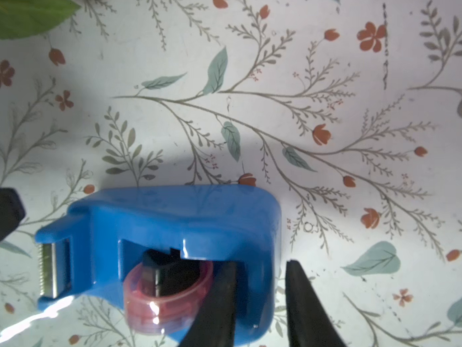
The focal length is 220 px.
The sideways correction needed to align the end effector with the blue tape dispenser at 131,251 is 6.4 centimeters to the left.
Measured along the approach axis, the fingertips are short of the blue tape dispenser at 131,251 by 1.3 centimeters.
